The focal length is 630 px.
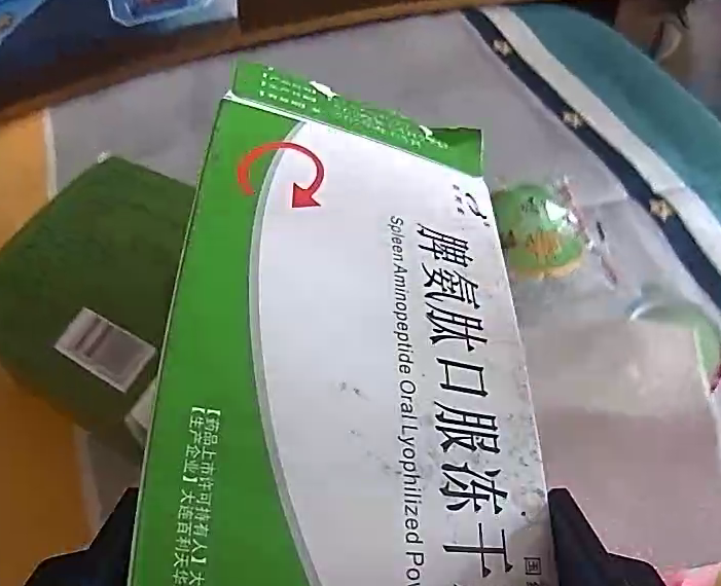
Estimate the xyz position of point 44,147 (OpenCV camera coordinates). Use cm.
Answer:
(-19.5, -9.4, 35.2)

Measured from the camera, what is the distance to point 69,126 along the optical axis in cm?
36.2

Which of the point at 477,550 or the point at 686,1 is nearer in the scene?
the point at 477,550

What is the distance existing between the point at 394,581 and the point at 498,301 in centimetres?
6.4

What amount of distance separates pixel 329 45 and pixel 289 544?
0.39 meters

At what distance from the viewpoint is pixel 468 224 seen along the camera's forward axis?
14.3 cm

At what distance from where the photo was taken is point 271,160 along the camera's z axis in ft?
0.43

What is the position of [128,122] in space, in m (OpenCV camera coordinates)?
(-0.143, -0.108, 0.365)

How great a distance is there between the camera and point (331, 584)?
0.09m

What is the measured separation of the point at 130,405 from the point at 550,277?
18.4 centimetres

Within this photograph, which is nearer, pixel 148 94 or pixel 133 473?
pixel 133 473

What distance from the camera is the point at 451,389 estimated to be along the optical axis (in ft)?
0.37

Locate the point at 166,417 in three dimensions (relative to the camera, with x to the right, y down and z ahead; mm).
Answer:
(-31, 19, 95)

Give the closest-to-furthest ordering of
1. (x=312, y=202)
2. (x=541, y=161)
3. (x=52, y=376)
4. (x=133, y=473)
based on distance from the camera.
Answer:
(x=312, y=202) < (x=52, y=376) < (x=133, y=473) < (x=541, y=161)

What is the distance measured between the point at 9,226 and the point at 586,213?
31.8cm

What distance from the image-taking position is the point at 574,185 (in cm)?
34.2

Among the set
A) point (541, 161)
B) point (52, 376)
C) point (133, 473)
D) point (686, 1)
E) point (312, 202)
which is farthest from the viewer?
point (686, 1)

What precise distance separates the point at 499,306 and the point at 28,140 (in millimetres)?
343

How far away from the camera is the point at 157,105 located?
0.37 metres

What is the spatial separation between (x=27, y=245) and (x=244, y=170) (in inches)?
5.45

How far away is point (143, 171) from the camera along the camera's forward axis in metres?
0.25

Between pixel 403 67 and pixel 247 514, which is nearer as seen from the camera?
pixel 247 514

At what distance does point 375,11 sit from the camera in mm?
428
